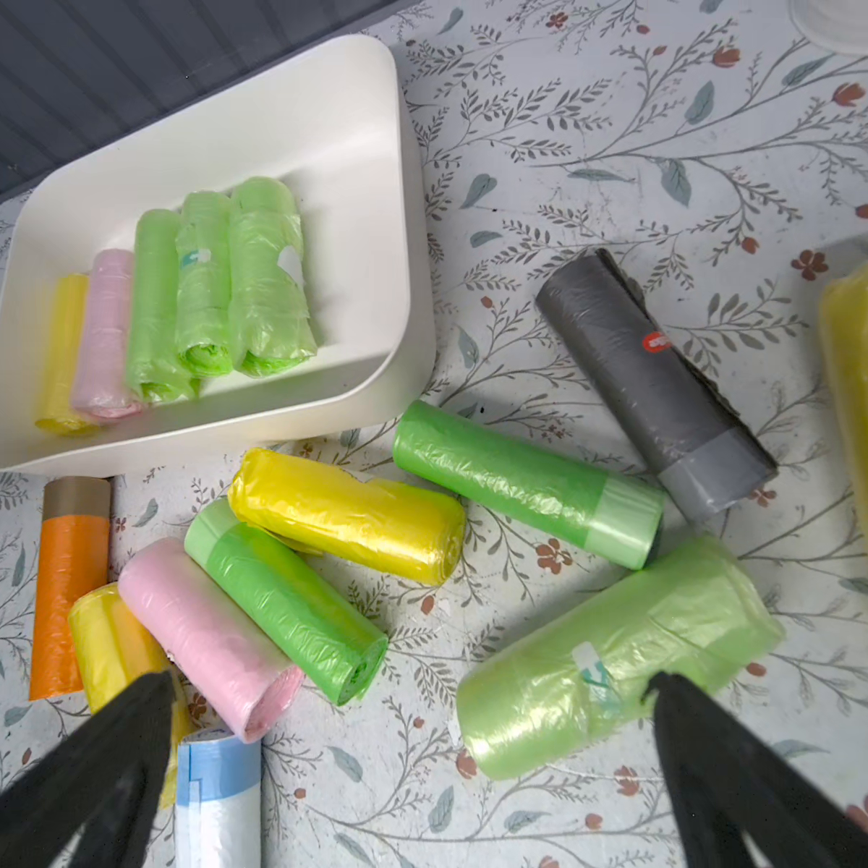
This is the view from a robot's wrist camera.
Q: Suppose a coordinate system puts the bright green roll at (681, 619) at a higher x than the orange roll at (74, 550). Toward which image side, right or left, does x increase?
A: Right.
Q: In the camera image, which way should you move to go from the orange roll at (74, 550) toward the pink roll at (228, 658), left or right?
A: Right.
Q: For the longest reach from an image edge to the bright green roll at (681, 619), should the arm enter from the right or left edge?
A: Left.
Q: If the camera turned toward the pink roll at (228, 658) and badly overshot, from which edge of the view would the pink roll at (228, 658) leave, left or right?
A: Right.
